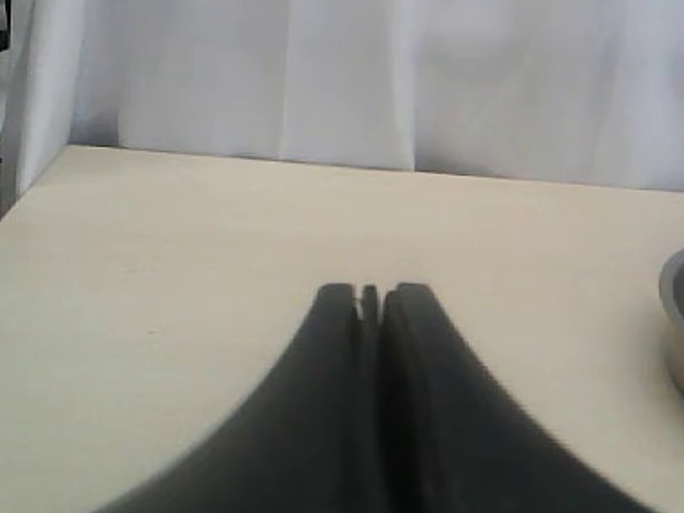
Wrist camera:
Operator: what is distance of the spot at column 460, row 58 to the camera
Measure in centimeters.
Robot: ~66cm
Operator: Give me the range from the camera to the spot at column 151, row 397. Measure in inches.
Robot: ~18in
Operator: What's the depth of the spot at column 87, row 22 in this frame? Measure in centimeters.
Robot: ~67cm
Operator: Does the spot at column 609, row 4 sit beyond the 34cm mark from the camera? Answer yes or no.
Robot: yes
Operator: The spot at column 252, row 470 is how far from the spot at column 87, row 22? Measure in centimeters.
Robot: ~65cm
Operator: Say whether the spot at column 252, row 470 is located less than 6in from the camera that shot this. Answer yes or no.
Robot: yes
